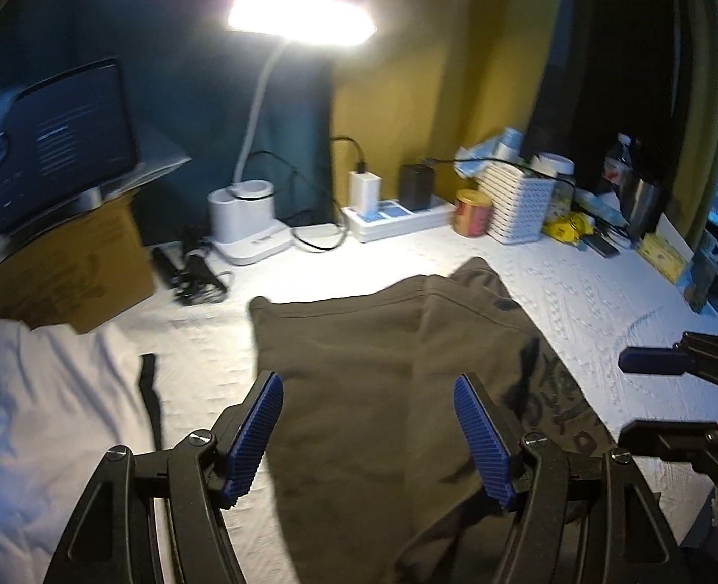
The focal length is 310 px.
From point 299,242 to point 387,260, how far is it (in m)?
0.121

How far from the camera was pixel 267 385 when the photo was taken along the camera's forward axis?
104 mm

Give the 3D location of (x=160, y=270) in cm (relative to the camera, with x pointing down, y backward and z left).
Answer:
(-2.8, -33.4, 24.9)

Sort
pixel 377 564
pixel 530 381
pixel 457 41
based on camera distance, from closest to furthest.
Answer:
1. pixel 377 564
2. pixel 530 381
3. pixel 457 41

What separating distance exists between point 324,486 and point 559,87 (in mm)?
1056

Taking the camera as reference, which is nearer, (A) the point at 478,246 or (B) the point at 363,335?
(B) the point at 363,335

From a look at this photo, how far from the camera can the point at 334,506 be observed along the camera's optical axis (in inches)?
6.22

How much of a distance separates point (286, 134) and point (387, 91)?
5.67 inches

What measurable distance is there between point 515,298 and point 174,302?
0.391 m

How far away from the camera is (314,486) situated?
0.550ft

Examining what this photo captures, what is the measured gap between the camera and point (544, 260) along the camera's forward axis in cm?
41.6

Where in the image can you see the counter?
(598, 292)

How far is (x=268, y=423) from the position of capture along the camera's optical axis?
98mm

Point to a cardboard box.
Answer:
(69, 277)

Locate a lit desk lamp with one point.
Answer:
(300, 14)

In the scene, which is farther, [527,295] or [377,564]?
[527,295]

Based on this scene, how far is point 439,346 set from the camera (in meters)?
0.268

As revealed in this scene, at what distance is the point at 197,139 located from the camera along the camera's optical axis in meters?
0.312

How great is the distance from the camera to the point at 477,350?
248mm

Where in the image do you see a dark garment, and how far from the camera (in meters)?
(371,368), 0.249 meters

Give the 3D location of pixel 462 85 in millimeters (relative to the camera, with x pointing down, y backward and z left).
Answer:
(-334, -400, -163)
